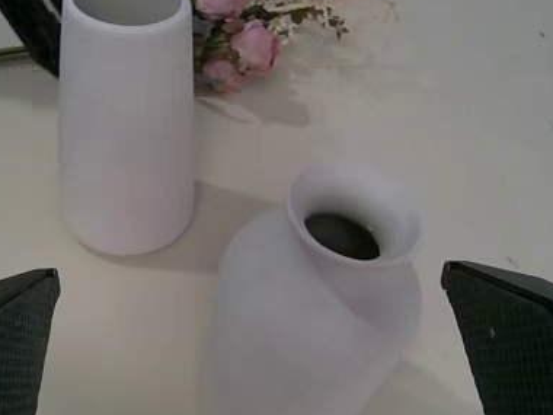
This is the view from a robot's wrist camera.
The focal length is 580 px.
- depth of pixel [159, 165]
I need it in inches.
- about 10.8 in
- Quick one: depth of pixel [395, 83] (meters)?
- about 0.491 m
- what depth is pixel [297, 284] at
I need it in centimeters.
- about 18.6 cm
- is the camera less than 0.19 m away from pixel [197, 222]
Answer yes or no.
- no
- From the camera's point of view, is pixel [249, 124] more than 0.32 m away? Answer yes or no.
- yes
